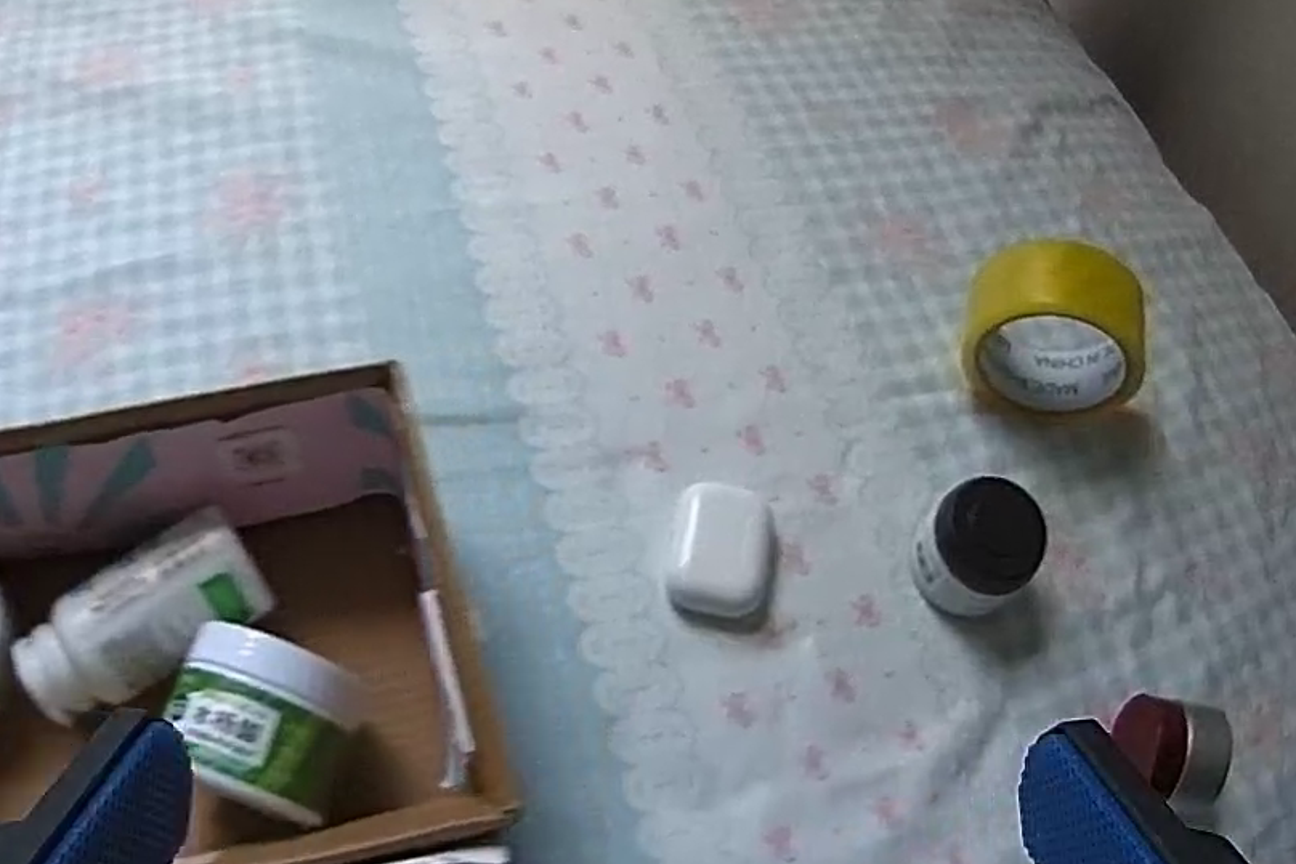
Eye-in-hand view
The real-world width of the black-lidded jar near (979, 550) is close to 65 mm.
Measured in 3D, the distance from the cardboard box near (319, 478) to the white-lidded jar near (267, 717) is 110 mm.
Of the two, the black-lidded jar near (979, 550) and the white-lidded jar near (267, 717), the one nearest the camera is the white-lidded jar.
